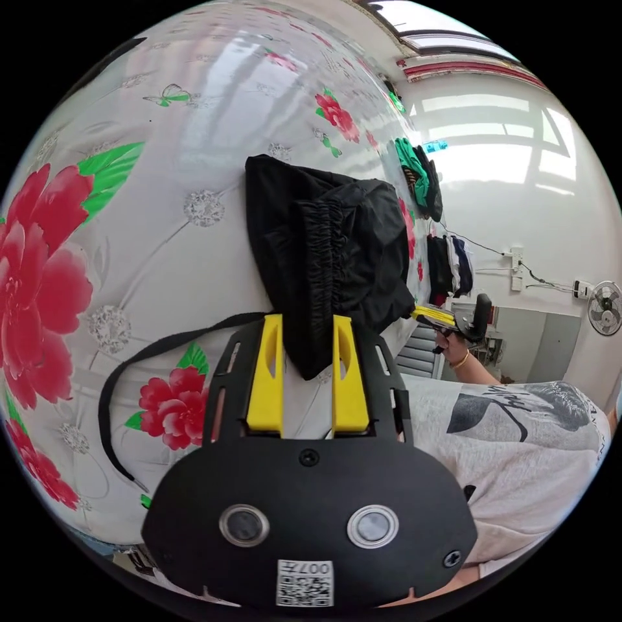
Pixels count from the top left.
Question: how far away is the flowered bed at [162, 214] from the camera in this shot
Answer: ~10.9 cm

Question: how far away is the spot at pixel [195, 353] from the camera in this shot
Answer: ~14.4 cm

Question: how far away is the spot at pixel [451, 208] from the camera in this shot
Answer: ~114.9 cm

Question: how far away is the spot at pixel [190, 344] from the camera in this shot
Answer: ~14.0 cm

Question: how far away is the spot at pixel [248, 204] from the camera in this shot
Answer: ~16.3 cm

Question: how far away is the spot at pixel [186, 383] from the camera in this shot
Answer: ~13.8 cm

